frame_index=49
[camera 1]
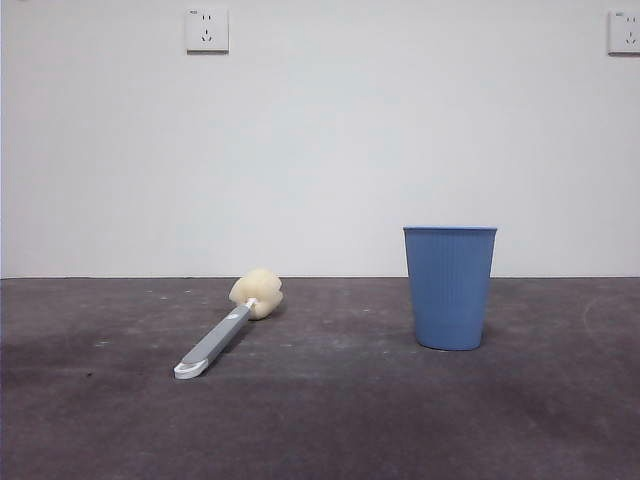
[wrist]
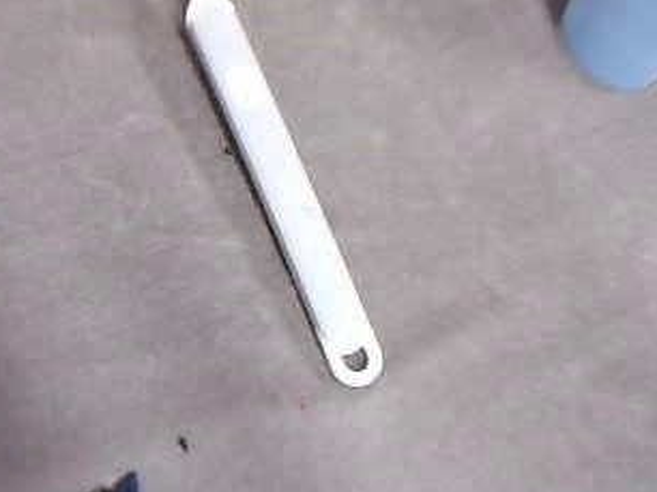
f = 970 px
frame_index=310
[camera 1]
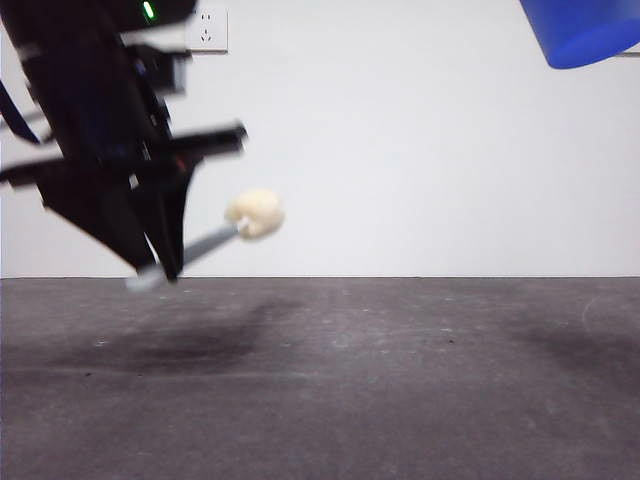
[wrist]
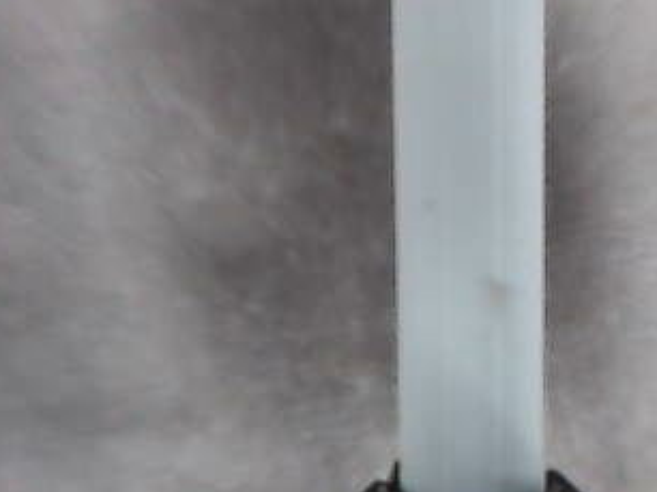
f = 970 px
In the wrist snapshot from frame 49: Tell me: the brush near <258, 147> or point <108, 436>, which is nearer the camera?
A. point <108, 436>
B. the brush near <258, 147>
A
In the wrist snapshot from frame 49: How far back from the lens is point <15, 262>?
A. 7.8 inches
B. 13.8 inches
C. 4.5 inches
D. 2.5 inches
B
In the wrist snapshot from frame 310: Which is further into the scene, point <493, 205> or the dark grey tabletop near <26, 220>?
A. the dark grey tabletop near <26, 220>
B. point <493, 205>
A
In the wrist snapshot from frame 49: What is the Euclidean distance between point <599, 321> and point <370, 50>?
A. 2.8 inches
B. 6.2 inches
B
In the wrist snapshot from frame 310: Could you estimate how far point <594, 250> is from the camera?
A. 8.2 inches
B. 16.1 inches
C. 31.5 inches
A
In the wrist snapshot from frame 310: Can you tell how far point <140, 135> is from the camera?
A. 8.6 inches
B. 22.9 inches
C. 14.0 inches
A
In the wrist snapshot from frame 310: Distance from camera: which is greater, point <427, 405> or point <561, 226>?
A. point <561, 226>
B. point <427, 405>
A
